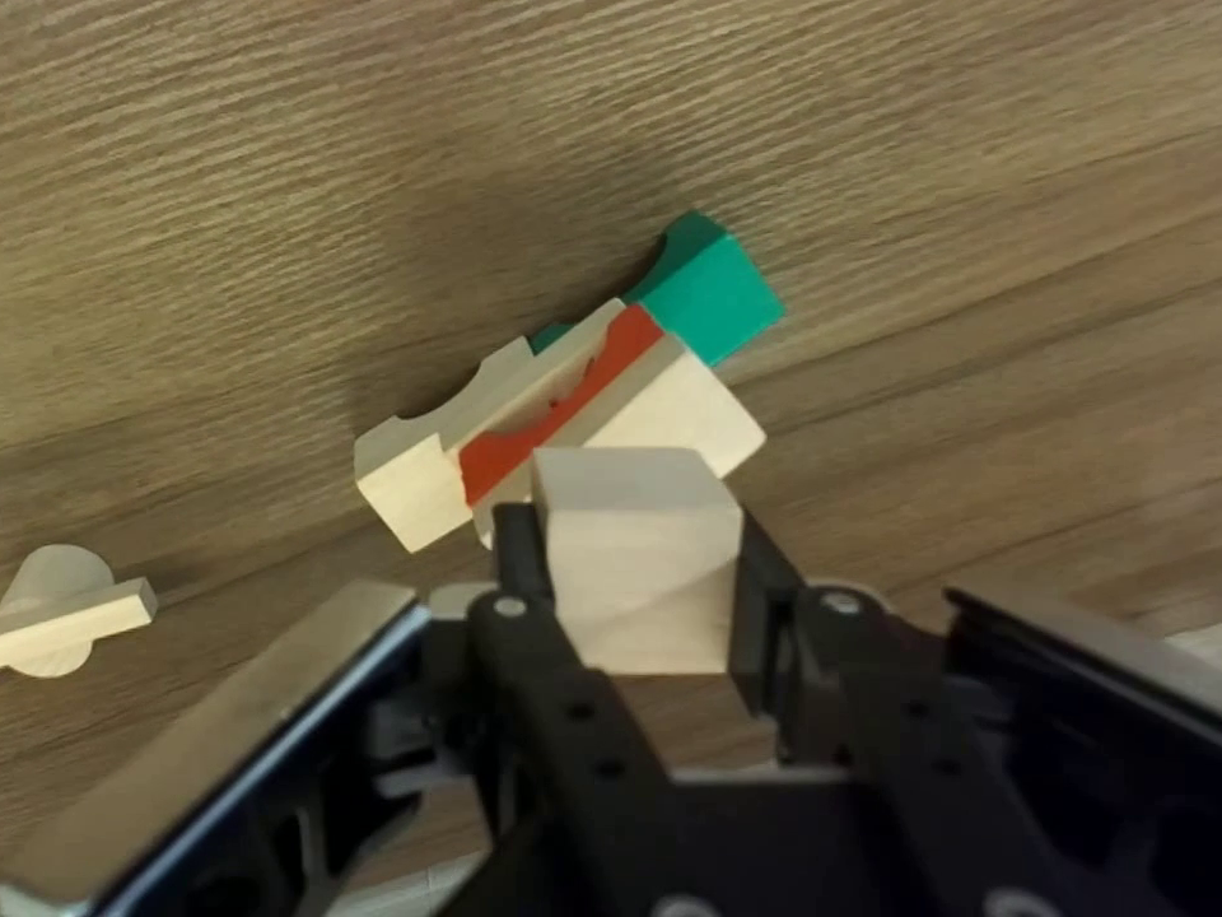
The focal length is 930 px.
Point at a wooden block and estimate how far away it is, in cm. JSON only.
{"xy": [639, 511], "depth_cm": 14.6}
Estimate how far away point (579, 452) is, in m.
0.166
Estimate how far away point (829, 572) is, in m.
0.333
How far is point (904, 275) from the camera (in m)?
0.283
